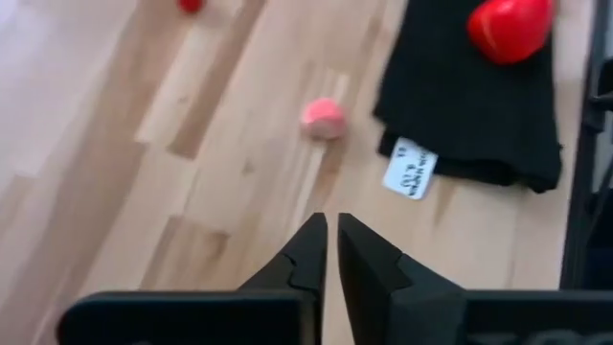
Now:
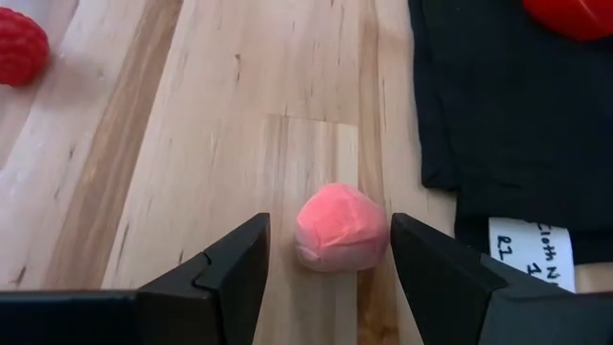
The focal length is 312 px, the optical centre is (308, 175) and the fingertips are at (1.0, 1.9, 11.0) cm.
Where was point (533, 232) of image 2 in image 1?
[418, 150]
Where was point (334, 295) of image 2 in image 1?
[313, 149]
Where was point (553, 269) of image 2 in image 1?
[421, 169]
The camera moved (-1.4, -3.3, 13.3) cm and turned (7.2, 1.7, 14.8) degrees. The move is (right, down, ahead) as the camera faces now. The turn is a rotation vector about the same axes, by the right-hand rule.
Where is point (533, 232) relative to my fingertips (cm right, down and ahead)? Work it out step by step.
Same point in image 1: (418, 150)
Lens distortion: small
With the camera's turn undone = (418, 150) rotated by (-7.2, -1.7, -14.8) degrees = (402, 163)
Disparity in x = 402 - 533 = -131 px
Pixels from centre = 402 - 308 = 94 px
Depth = (focal length × move right - pixels from centre × move ahead) / disparity = (312 × (-1.4) - 94 × 13.3) / (-131) = (-436.8 - 1250.2) / (-131) = -1687 / (-131) = 12.9 cm
Right of the camera = (x - centre x) × depth / focal length = (533 - 308) × 12.9 / 312 = 9.3 cm
Down from the camera = (y - centre y) × depth / focal length = (232 - 175) × 12.9 / 312 = 2.4 cm
From the fingertips = (right, down, depth) - fingertips = (9.3, 2.4, 12.9) - (1.0, 1.9, 11.0) = (8.3, 0.5, 1.9) cm
Between the fingers? no
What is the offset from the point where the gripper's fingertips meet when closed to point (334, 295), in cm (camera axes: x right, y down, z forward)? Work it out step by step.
Same point in image 1: (313, 149)
Lens distortion: small
With the camera's turn undone = (313, 149) rotated by (-7.2, -1.7, -14.8) degrees = (302, 189)
Disparity in y = 189 - 295 = -106 px
Pixels from centre = 189 - 175 = 14 px
Depth = (focal length × move down - pixels from centre × move ahead) / disparity = (312 × (-3.3) - 14 × 13.3) / (-106) = (-1029.6 - 186.2) / (-106) = -1215.8 / (-106) = 11.5 cm
Right of the camera = (x - centre x) × depth / focal length = (334 - 308) × 11.5 / 312 = 1.0 cm
Down from the camera = (y - centre y) × depth / focal length = (295 - 175) × 11.5 / 312 = 4.4 cm
From the fingertips = (right, down, depth) - fingertips = (1.0, 4.4, 11.5) - (1.0, 1.9, 11.0) = (0.0, 2.5, 0.5) cm
Between the fingers? no
